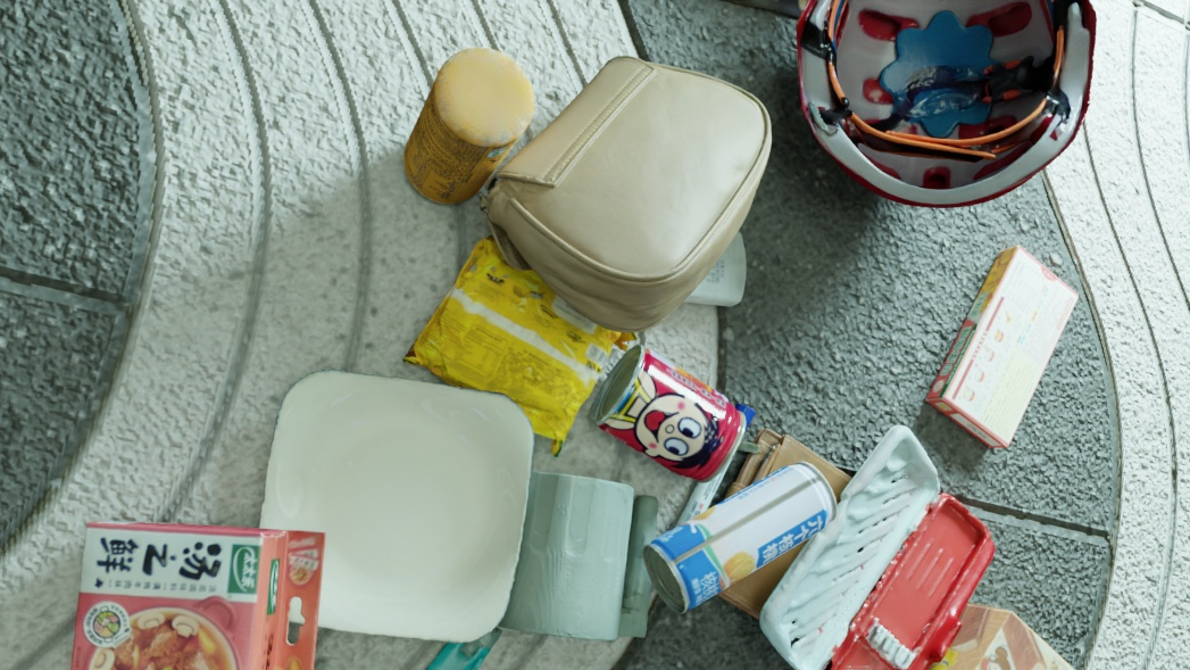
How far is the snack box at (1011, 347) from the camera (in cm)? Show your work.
Edges: (1043, 264), (964, 428)
Actual size ≈ 15.4 cm
Size in pixels = √((1043 − 964)² + (428 − 264)²) = 182 px
Focal length ≈ 1040 px
Depth = focal length × actual size ÷ size in pixels = 1040 × 15.4 ÷ 182 = 88.0 cm
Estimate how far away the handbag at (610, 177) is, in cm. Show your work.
Edges: (735, 85), (577, 311)
Actual size ≈ 18.7 cm
Size in pixels = √((735 − 577)² + (311 − 85)²) = 276 px
Depth = focal length × actual size ÷ size in pixels = 1040 × 18.7 ÷ 276 = 70.5 cm
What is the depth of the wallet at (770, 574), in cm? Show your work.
Edges: (809, 448), (721, 598)
Actual size ≈ 13.1 cm
Size in pixels = √((809 − 721)² + (598 − 448)²) = 174 px
Depth = focal length × actual size ÷ size in pixels = 1040 × 13.1 ÷ 174 = 78.3 cm
